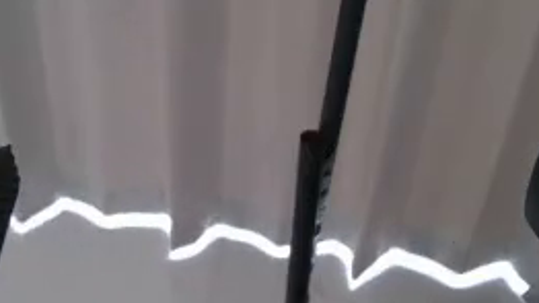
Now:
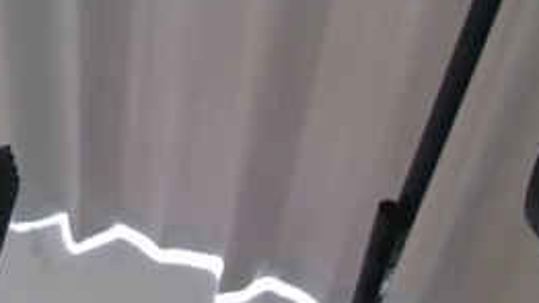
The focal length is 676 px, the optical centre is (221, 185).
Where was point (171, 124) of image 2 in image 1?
[93, 90]
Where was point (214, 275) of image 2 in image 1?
[164, 231]
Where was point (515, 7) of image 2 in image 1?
out of view
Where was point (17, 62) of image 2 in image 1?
out of view
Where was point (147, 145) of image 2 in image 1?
[73, 114]
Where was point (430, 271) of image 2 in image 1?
[371, 190]
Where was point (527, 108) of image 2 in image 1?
[437, 17]
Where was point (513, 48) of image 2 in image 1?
out of view
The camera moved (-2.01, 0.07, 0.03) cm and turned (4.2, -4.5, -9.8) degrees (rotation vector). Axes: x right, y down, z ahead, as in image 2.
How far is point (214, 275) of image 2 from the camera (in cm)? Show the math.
Same point in image 1: (164, 231)
Lens distortion: small
Corrected for the turn = (164, 231) rotated by (-4.2, 4.5, 9.8) degrees = (206, 275)
Parallax in x = 206 - 214 = -8 px, too small to triangulate
Depth by eye: about 156.9 cm
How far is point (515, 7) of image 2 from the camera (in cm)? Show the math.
Same point in image 1: out of view, so can't triangulate
Depth by eye: about 106.5 cm
